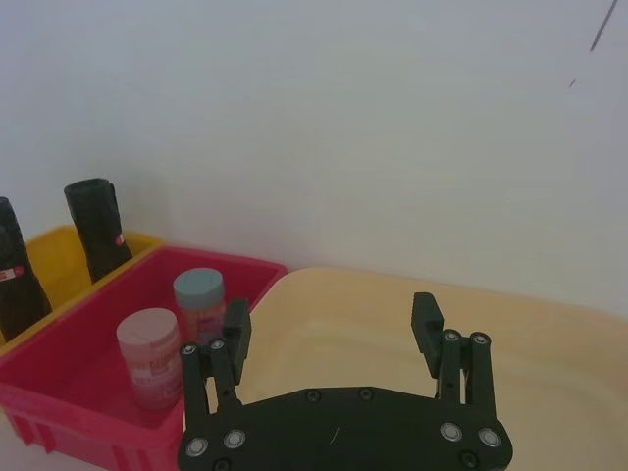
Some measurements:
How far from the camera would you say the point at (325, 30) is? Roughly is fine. Looks like 14in.
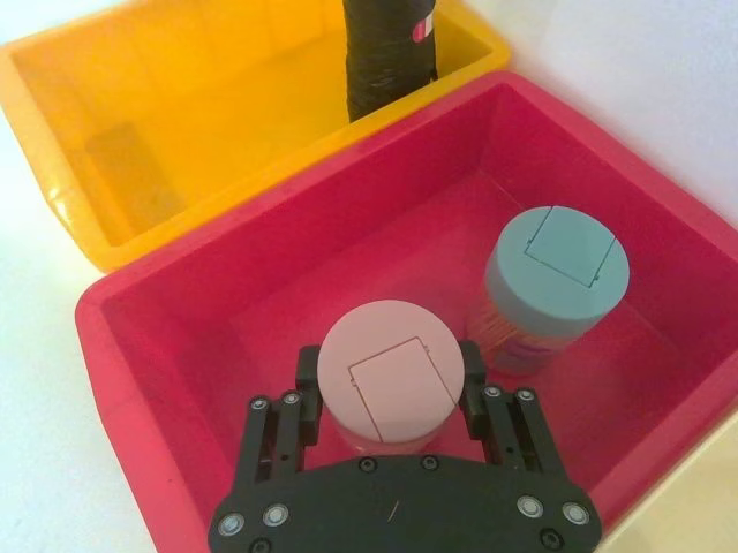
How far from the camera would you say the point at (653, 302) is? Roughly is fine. Looks like 9in.
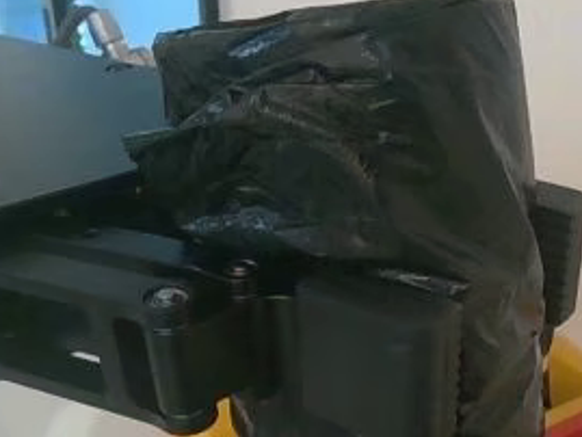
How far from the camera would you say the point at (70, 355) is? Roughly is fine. Looks like 4in.
